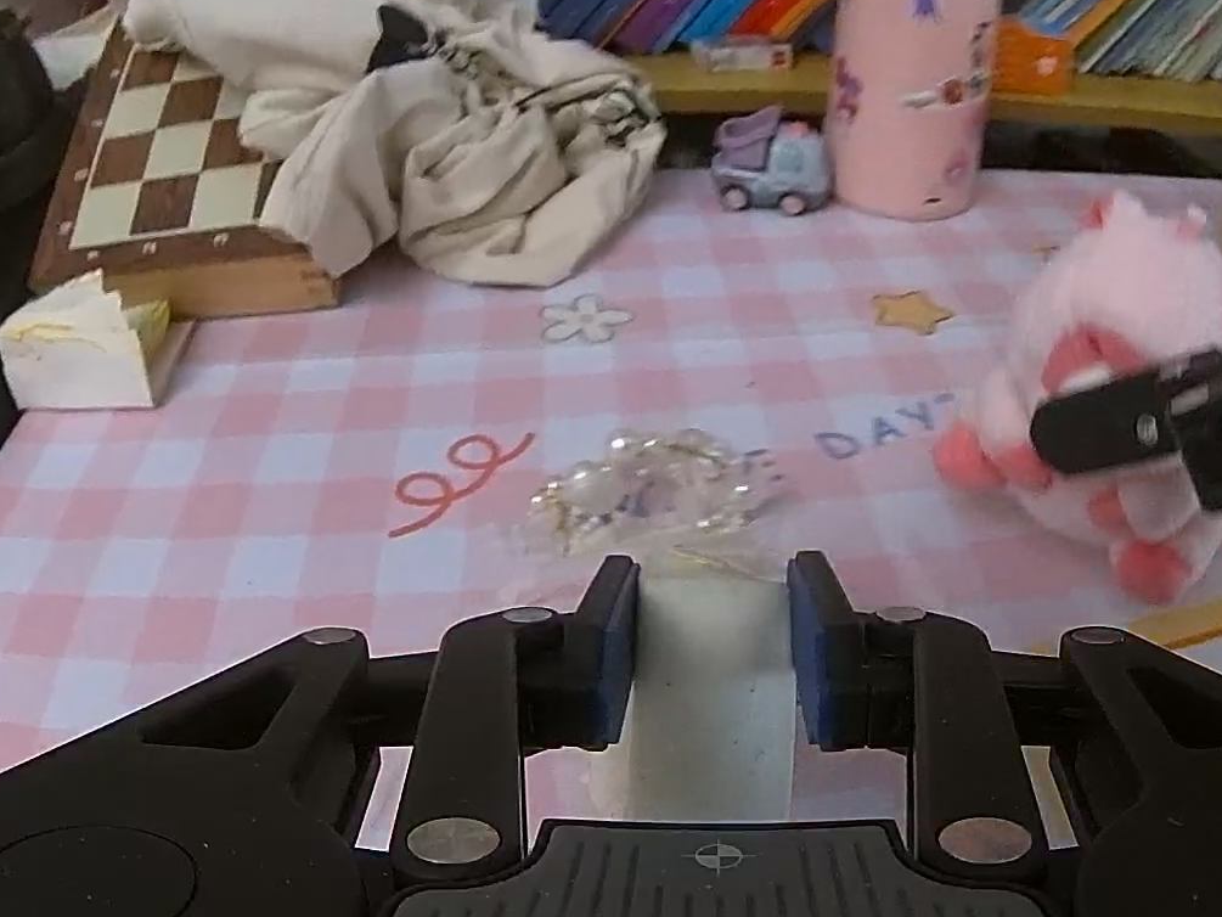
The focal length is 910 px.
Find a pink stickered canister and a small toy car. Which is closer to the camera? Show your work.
Pink stickered canister: at (918, 12), depth ≈ 41.1 cm
Small toy car: at (764, 166), depth ≈ 46.1 cm
Depths: 41.1 < 46.1
Closer: pink stickered canister
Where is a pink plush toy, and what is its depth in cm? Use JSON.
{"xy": [1142, 287], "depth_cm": 18.3}
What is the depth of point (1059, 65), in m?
0.541
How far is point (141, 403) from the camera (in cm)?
31.5
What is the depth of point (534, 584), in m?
0.264
